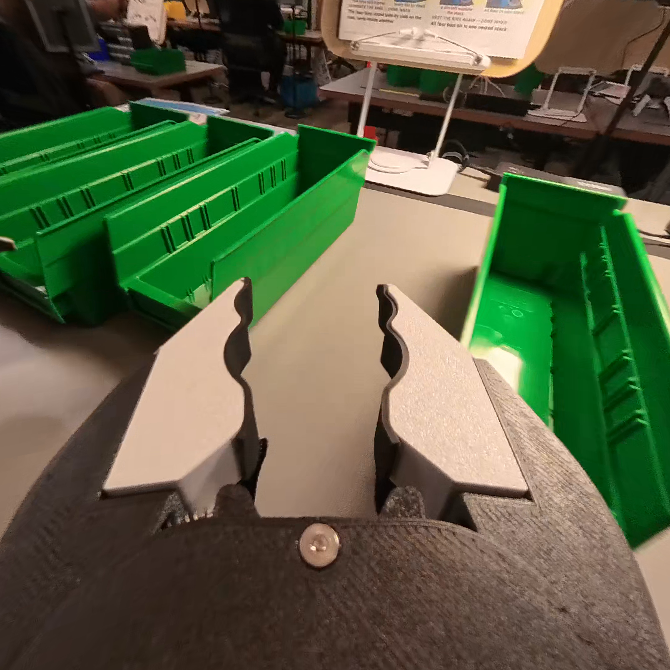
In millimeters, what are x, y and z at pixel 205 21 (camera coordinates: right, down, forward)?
(-1523, -3685, 3636)

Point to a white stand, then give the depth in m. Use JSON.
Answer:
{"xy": [419, 54], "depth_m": 0.482}

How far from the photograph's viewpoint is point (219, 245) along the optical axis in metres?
0.340

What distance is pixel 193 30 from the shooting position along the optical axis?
11.861 feet

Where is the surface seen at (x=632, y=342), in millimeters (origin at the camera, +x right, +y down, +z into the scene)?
(184, 3, 219)

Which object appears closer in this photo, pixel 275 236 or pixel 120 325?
pixel 275 236

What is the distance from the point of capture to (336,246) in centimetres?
40.6

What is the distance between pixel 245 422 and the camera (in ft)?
0.243

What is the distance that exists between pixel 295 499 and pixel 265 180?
32.6 centimetres

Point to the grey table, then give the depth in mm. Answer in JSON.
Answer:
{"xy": [387, 248], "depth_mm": 412}

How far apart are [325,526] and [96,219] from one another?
11.42 inches

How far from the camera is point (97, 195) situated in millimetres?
319

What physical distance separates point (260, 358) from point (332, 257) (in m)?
0.166

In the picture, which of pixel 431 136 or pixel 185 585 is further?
pixel 431 136

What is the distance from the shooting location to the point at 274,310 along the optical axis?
32.5 centimetres

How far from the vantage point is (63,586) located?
0.161 ft

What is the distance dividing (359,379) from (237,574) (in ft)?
0.762

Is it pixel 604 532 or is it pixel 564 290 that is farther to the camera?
pixel 564 290

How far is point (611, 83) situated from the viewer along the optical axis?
174.3 cm
